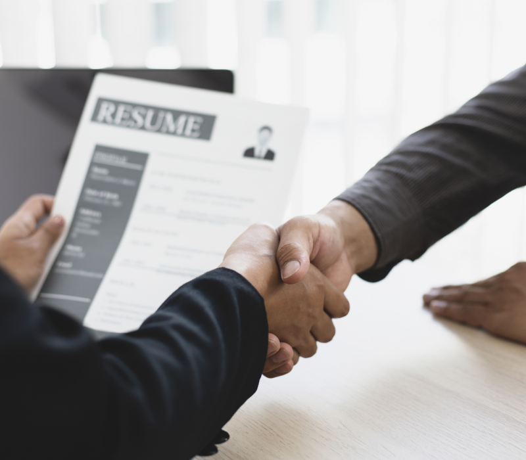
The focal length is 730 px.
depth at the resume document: 67 centimeters.
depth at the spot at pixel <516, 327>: 64 centimeters.
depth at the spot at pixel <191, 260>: 64 centimeters.
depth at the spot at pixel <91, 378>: 40 centimeters.
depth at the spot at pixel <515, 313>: 64 centimeters.
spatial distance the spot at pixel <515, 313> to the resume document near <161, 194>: 33 centimeters.
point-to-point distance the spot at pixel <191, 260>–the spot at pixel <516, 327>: 29 centimeters.
